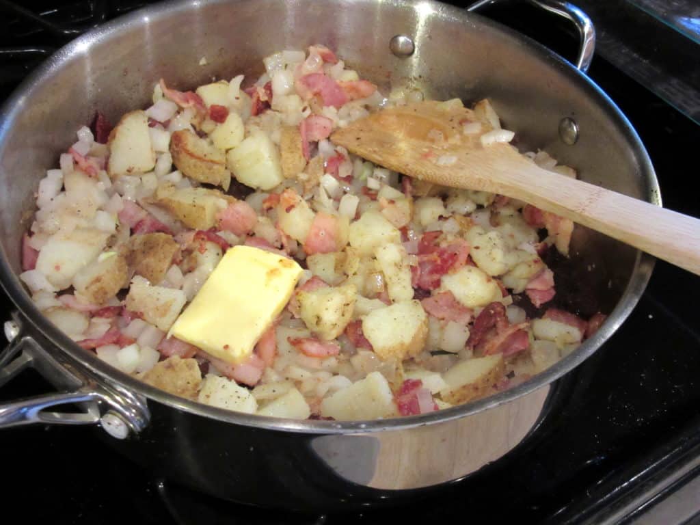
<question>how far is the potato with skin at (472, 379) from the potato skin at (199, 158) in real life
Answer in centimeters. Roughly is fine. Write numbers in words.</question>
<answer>Nineteen centimetres.</answer>
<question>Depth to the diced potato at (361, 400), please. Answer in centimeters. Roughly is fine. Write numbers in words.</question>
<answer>Forty-seven centimetres.</answer>
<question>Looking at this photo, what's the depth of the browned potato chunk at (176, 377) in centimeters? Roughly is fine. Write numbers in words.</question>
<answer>Forty-six centimetres.</answer>
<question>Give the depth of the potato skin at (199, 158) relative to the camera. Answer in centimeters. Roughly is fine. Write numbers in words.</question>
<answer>Fifty-seven centimetres.</answer>
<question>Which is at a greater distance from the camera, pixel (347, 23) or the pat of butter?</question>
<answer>Pixel (347, 23).</answer>
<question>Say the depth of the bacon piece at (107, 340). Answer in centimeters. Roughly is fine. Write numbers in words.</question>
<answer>Fifty centimetres.</answer>
